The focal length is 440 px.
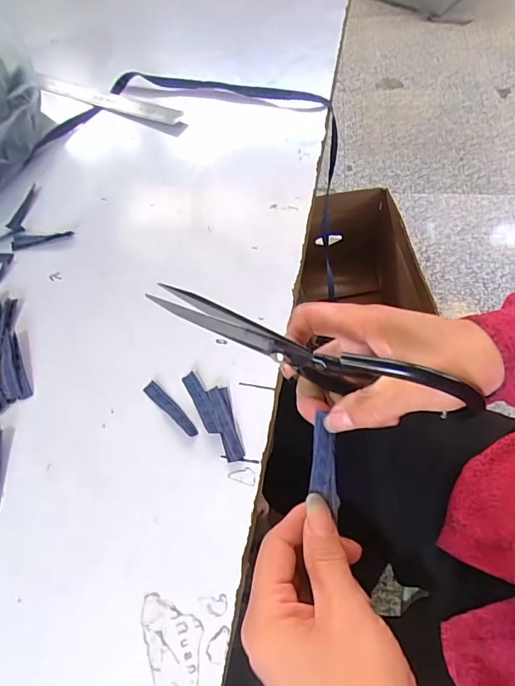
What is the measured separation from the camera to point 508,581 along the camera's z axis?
0.365m

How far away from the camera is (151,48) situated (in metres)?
0.678

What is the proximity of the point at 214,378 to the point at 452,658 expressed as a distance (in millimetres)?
341

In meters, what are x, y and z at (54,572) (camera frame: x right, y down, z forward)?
(-0.128, 0.145, 0.280)

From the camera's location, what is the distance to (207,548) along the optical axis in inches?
11.05

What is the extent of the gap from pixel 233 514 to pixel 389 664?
12.9 centimetres

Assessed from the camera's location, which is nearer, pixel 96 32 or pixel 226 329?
pixel 226 329

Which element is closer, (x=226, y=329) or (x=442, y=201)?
(x=226, y=329)

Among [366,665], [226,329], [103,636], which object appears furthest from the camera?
[103,636]

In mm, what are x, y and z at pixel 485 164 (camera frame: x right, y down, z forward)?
(776, -610, 1505)

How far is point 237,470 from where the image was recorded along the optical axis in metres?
0.304

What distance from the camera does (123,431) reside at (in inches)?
12.74

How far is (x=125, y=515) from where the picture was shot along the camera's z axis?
29.2 cm

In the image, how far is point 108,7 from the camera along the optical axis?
1.900 feet

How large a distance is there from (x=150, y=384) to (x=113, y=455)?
2.26 inches

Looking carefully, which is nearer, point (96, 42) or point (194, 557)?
point (194, 557)

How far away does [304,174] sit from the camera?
448 mm

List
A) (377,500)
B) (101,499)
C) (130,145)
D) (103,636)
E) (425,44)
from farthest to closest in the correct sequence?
(425,44) → (377,500) → (130,145) → (101,499) → (103,636)

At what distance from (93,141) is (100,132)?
1.3 cm

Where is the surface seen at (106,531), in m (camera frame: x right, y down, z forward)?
(-0.099, 0.123, 0.288)

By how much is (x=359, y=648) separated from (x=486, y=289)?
4.141ft

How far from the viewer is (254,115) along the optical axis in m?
0.516

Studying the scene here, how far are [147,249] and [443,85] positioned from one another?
1756mm
